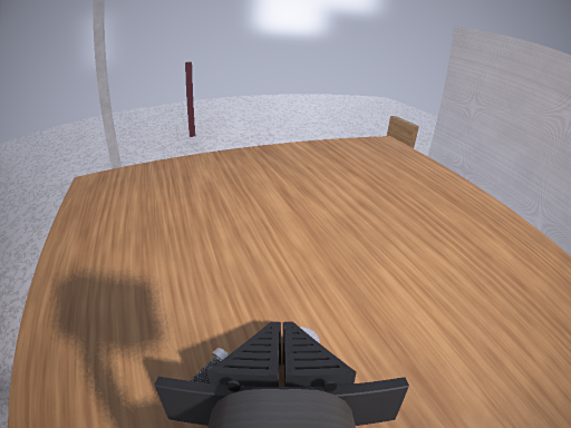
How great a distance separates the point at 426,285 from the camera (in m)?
0.19

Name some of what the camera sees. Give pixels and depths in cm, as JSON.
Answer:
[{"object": "bolt", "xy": [216, 358], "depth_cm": 12.9}]

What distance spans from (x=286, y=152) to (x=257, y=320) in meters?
0.27

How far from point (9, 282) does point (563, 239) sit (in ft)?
6.50

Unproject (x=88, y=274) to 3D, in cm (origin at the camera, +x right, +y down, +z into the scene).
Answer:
(-15.2, 4.7, 17.5)

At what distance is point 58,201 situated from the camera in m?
1.50

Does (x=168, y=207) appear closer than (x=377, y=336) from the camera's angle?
No

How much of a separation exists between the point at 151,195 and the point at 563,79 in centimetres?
64.1

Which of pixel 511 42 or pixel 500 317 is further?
pixel 511 42

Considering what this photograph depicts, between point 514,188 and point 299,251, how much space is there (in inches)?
18.73

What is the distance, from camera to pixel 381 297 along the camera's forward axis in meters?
0.18

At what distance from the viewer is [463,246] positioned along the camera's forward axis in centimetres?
23.0

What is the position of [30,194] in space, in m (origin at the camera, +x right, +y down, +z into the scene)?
(-2.007, -0.154, 1.548)

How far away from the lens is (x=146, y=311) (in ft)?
0.52

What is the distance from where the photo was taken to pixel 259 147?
1.304ft

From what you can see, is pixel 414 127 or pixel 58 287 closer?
pixel 58 287

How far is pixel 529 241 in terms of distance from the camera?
240mm

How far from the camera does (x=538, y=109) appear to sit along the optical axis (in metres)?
0.32
